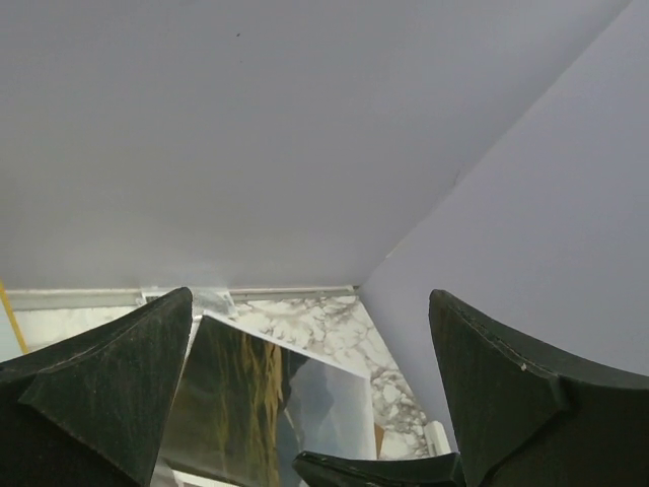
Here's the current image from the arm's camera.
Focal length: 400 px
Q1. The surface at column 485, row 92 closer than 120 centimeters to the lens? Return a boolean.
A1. True

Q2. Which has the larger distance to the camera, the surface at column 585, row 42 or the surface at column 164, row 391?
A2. Farther: the surface at column 585, row 42

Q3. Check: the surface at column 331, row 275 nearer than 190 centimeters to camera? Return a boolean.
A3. True

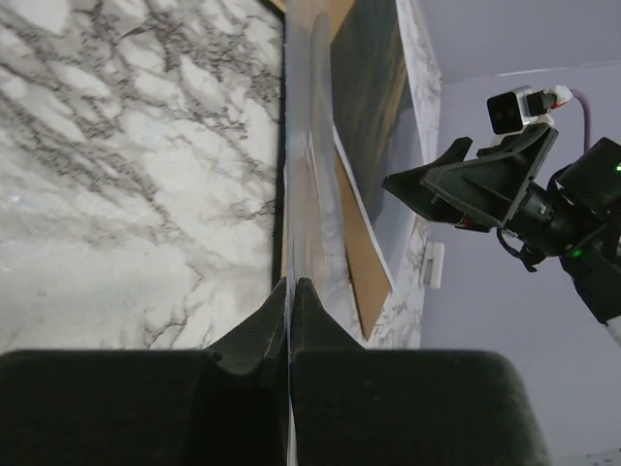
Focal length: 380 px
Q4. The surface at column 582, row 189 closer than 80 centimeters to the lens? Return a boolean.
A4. True

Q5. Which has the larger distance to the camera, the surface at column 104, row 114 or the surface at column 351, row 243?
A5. Farther: the surface at column 351, row 243

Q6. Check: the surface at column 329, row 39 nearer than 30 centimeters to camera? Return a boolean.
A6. False

